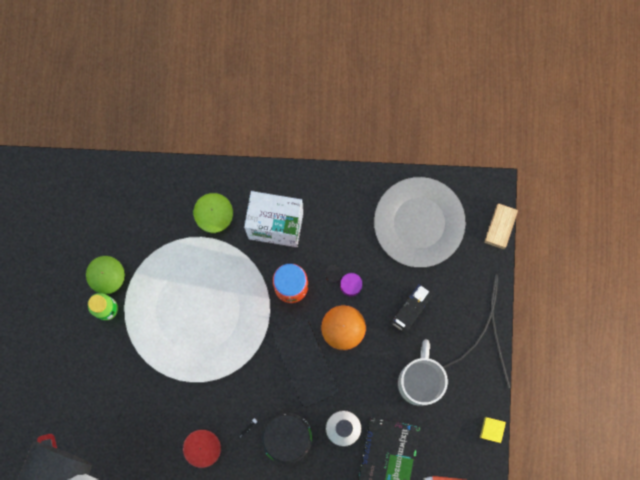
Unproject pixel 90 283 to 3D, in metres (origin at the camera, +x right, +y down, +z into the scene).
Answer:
(-0.418, 0.079, 2.645)

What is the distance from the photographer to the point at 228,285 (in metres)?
2.690

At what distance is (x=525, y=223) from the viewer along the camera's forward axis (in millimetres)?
3392

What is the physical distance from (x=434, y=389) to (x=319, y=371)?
0.214 metres

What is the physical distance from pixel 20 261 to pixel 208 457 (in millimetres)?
510

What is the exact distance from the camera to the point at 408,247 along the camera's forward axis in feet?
8.850

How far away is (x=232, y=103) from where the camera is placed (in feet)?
11.252

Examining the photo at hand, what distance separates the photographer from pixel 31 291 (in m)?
2.693

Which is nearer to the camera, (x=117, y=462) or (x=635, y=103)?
(x=117, y=462)

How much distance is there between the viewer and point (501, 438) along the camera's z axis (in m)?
2.629

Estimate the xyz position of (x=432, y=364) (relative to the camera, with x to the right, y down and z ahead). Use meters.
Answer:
(0.203, 0.225, 2.620)

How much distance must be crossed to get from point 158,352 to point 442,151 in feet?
3.398

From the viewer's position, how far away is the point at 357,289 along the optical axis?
2.654 m

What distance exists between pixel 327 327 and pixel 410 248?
0.224 m

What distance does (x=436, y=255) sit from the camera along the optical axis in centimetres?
268.9

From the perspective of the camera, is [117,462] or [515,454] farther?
[515,454]

